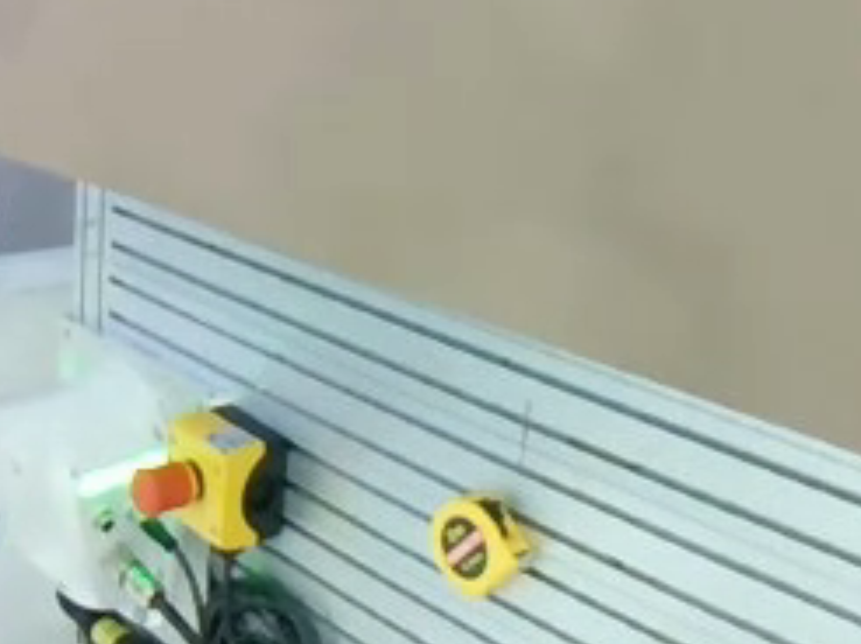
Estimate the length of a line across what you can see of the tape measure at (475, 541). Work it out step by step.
Actual size: about 5.7 cm
Edge pixels: (449, 506), (506, 582)
Size in the image = sqrt((506 - 449)^2 + (582 - 506)^2) = 95 px
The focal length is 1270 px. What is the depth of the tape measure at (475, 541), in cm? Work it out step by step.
Distance = focal length * actual size / size in the image = 1270 * 5.7 / 95 = 76.2 cm
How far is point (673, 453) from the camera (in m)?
0.667
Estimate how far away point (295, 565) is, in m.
0.908
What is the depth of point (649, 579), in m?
0.689
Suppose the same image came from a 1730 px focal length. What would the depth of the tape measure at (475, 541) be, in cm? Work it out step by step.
Distance = focal length * actual size / size in the image = 1730 * 5.7 / 95 = 103.8 cm
